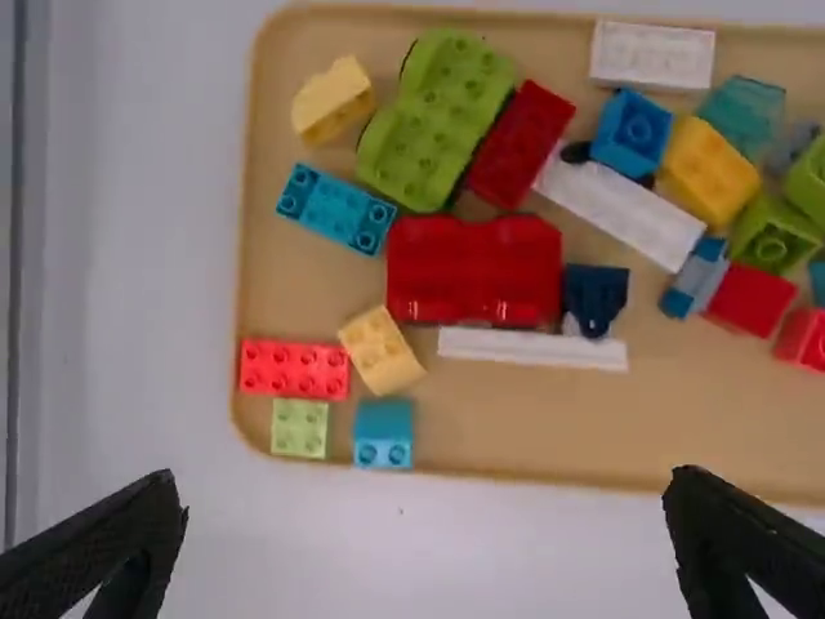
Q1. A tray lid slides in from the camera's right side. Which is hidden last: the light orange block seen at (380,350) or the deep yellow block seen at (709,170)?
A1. the light orange block

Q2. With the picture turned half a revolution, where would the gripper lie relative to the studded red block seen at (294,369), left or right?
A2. left

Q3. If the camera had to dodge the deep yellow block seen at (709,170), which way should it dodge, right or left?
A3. left

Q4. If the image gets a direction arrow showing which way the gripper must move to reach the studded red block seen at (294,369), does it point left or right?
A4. left

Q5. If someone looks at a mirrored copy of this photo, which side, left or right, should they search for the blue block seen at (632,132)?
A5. left

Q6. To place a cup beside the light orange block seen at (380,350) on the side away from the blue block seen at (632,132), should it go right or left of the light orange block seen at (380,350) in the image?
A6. left

